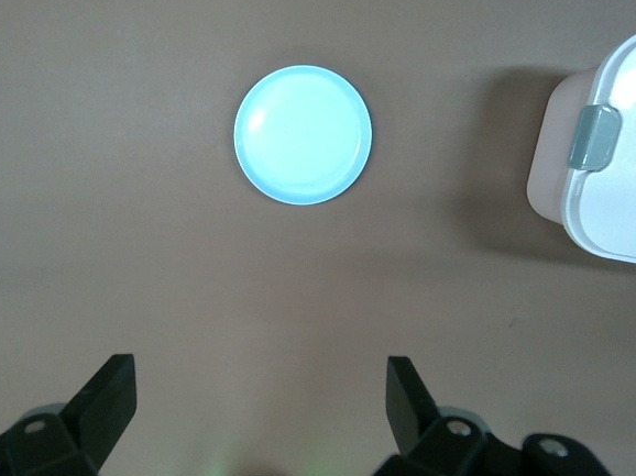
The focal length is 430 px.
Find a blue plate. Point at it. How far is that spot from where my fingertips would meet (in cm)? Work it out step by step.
Where the fingertips would meet: pixel (260, 380), depth ≈ 16.4 cm
Blue plate: pixel (302, 121), depth ≈ 58.6 cm
Forward = object depth - fingertip depth = 58.6 - 16.4 = 42.2 cm
Right of the fingertips ≈ 3.0 cm
Down from the fingertips ≈ -19.6 cm
Total distance = √(forward² + right² + down²) = √(42.2² + 3.0² + (-19.6)²) = 46.6 cm
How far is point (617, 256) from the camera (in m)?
0.452
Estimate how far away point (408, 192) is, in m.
0.601
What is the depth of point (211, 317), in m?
0.645
